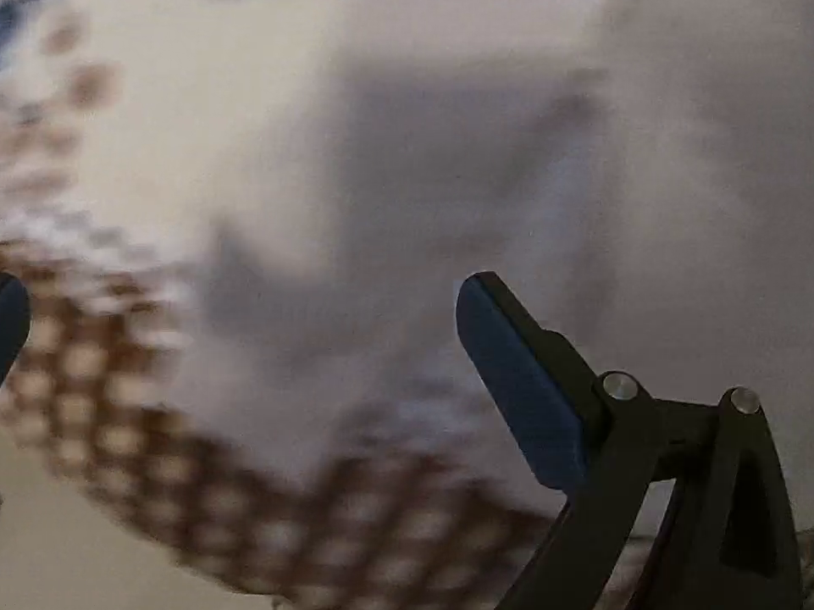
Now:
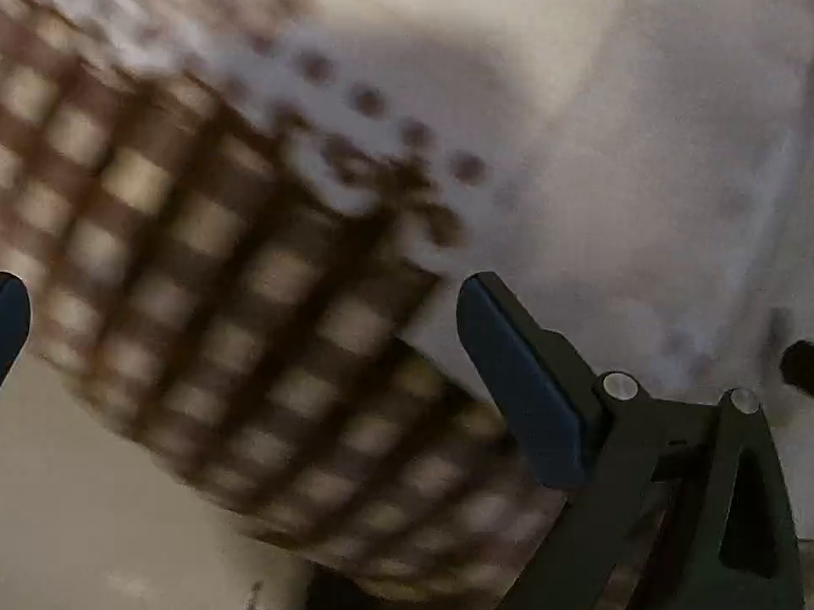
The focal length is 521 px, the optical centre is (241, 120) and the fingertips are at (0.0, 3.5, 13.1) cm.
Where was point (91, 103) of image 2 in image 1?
out of view
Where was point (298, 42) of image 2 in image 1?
[61, 208]
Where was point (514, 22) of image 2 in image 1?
[200, 153]
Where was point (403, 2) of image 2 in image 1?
[120, 162]
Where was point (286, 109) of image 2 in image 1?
[60, 253]
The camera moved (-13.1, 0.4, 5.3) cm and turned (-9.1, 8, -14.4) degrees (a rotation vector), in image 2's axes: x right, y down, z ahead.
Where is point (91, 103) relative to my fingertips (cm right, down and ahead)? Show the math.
In image 1: out of view, so can't triangulate
Depth by eye ≈ 16.8 cm
Right of the camera ≈ -5.0 cm
Down from the camera ≈ -0.5 cm
From the fingertips = (right, down, depth) − fingertips = (-5.0, -0.5, 16.8) − (0.0, 3.5, 13.1) = (-5.0, -4.0, 3.7) cm
Would closing now pinch that exact spot? no
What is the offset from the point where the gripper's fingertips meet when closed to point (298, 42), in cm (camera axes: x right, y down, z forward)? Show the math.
In image 1: (61, 208)
Lens distortion: small
Corrected for the turn = (61, 208) rotated by (9.1, -8, 14.4) degrees = (-30, 69)
Shift in x = -30 − 298 = -328 px
Pixels from centre = -30 − 241 = -271 px
Depth = (focal length × move right − pixels from centre × move ahead) ÷ shift = (521 × (-13.1) − (-271) × 5.3) ÷ (-328) = (-6825.1 − (-1436.3)) ÷ (-328) = -5388.8 ÷ (-328) = 16.4 cm
Right of the camera = (x − centre x) × depth ÷ focal length = (298 − 241) × 16.4 ÷ 521 = 1.8 cm
Down from the camera = (y − centre y) × depth ÷ focal length = (42 − 120) × 16.4 ÷ 521 = -2.5 cm
From the fingertips = (right, down, depth) − fingertips = (1.8, -2.5, 16.4) − (0.0, 3.5, 13.1) = (1.8, -6.0, 3.3) cm
Would closing now pinch that exact spot? no
